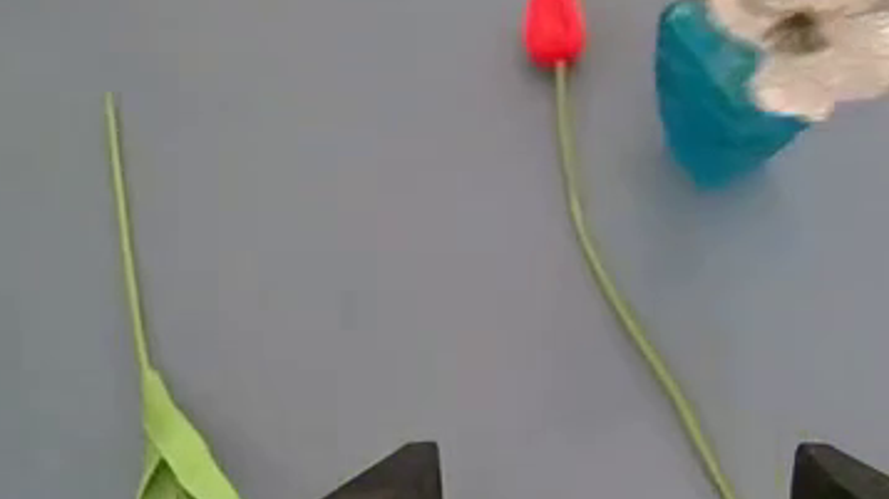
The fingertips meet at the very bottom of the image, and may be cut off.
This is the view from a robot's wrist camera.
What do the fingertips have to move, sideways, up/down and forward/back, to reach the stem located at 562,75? left 4 millimetres, up 38 millimetres, forward 386 millimetres
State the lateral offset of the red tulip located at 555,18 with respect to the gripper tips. left 8 millimetres
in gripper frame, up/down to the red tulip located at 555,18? up 68 millimetres
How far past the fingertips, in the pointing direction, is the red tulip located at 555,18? about 383 millimetres
